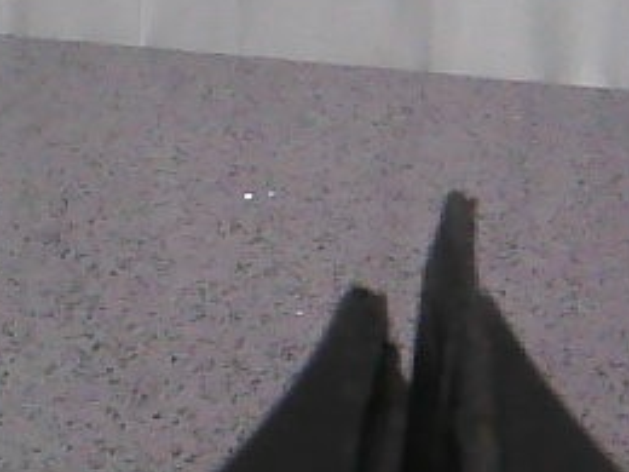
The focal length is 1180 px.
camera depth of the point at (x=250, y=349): 486 mm
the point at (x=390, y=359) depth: 116 mm
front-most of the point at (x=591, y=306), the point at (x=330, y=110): the point at (x=591, y=306)
